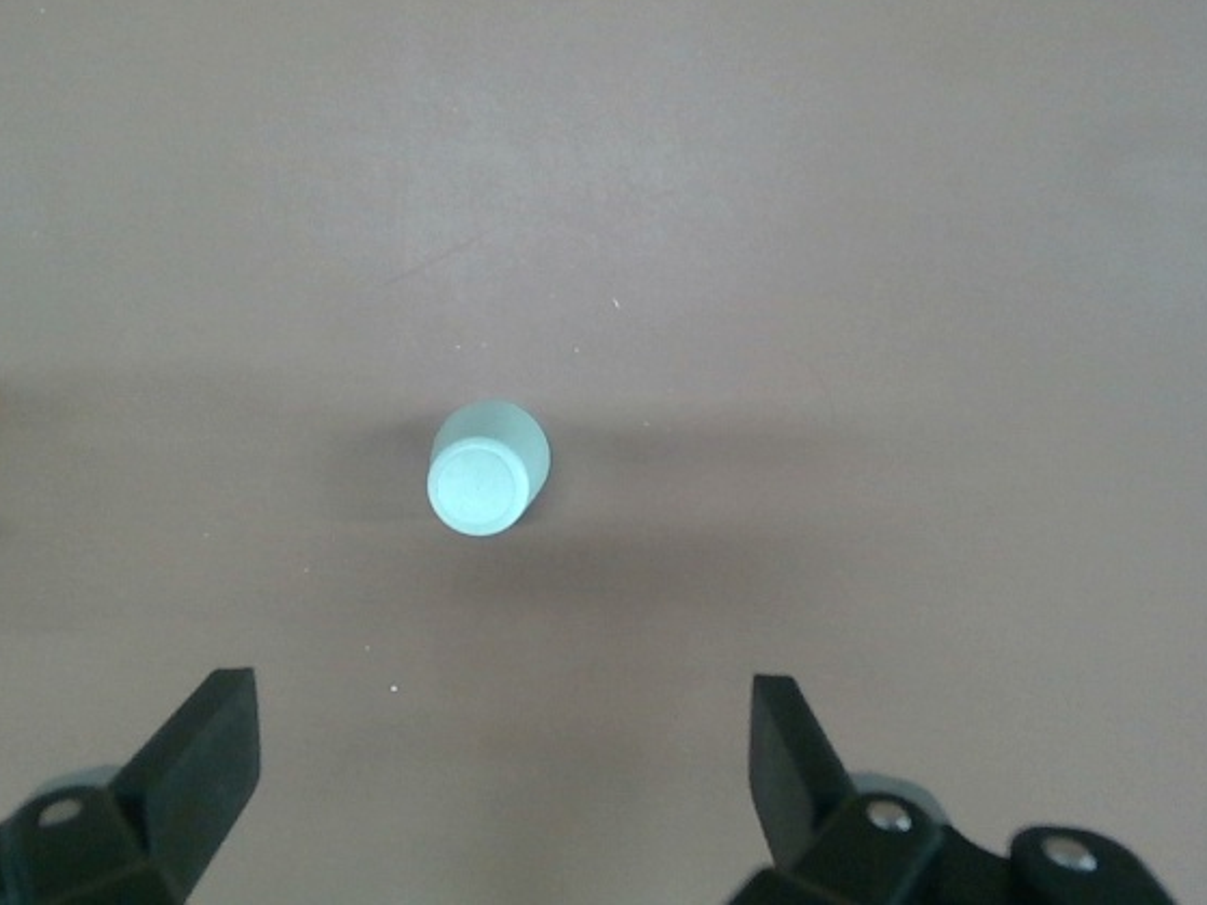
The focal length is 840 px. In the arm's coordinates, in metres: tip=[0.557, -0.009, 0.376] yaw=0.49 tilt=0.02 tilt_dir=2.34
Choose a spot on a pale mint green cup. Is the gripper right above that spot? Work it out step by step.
Pale mint green cup: at (489, 467)
Where the gripper would land: (549, 425)
Offset right in the picture: about -0.032 m
Offset up in the picture: about -0.011 m
Picture right, in the arm's axes = (cos(yaw), sin(yaw)) = (cos(0.49), sin(0.49)) = (0.882, 0.471)
Picture up, in the arm's axes = (-sin(yaw), cos(yaw)) = (-0.471, 0.882)
Move = offset right * picture right + offset up * picture up = -0.032 * (0.882, 0.471) + (-0.011) * (-0.471, 0.882) = (-0.023, -0.025) m
New position = tip + move = (0.557, -0.009) + (-0.023, -0.025) = (0.534, -0.034) m
Length of the move = sqrt((-0.023)^2 + (-0.025)^2) = 0.034 m
Lined up (within 0.02 m)? 0.034 >= 0.02, so no
